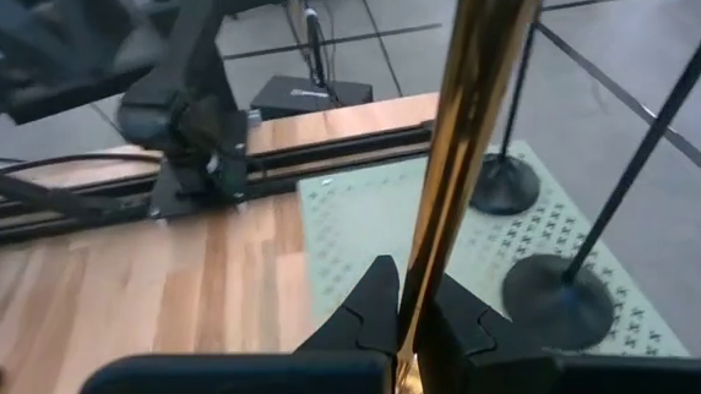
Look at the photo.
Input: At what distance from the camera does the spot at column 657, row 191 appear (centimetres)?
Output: 152.6
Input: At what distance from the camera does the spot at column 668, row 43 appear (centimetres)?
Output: 227.6
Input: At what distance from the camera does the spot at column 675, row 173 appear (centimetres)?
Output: 158.3
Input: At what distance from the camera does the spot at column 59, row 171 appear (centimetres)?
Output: 62.1
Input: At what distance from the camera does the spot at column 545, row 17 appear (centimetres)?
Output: 263.4
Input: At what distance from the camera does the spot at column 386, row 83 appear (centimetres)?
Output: 231.5
